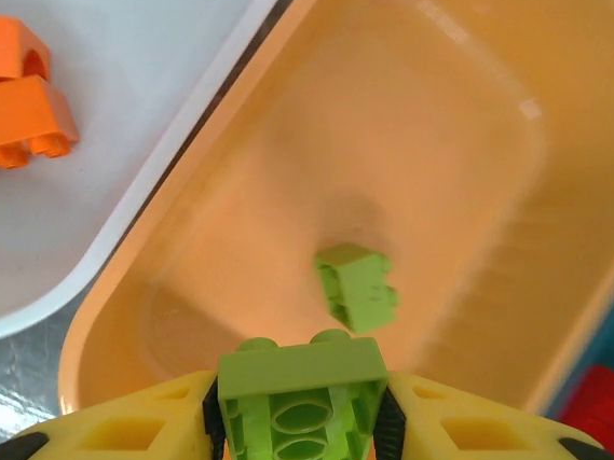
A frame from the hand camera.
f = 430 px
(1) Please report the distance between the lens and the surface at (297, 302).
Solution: 20.2 centimeters.
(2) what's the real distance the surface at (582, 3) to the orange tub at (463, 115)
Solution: 6.5 centimeters.
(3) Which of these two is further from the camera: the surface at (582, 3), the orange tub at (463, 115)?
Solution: The orange tub at (463, 115).
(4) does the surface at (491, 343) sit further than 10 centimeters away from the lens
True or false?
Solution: True.
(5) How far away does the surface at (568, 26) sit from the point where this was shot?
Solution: 17.4 centimeters.
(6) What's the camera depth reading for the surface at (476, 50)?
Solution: 20.7 centimeters.
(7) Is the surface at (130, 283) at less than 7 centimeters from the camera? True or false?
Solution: False.
